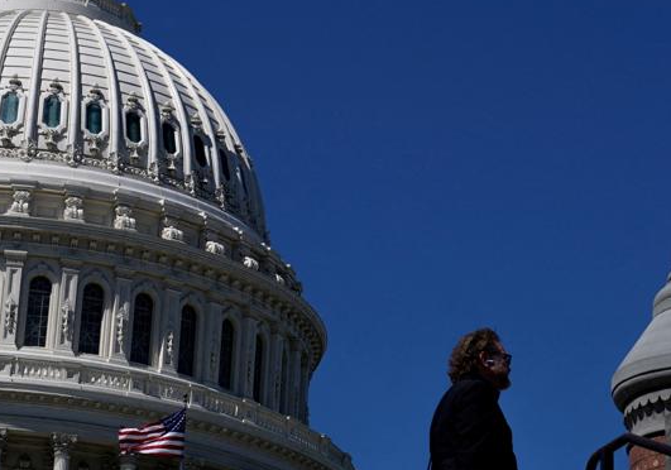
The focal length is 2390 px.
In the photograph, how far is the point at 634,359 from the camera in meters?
25.0

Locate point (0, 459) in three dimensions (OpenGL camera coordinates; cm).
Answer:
(-1094, -732, -7860)

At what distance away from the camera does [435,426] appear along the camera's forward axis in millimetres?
13179

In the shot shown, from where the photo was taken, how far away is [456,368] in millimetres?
13260

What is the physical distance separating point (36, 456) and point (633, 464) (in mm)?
56988

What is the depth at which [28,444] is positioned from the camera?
261 feet

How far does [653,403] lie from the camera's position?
80.7 feet

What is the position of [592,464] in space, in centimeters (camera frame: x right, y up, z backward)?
(142, -127, -1325)

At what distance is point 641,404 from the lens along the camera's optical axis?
24744 millimetres

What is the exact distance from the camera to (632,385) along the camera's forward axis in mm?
24863

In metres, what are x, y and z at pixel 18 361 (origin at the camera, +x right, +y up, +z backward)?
(-10.56, -4.22, -80.00)

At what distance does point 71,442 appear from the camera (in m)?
78.7

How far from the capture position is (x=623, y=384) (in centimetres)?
2497
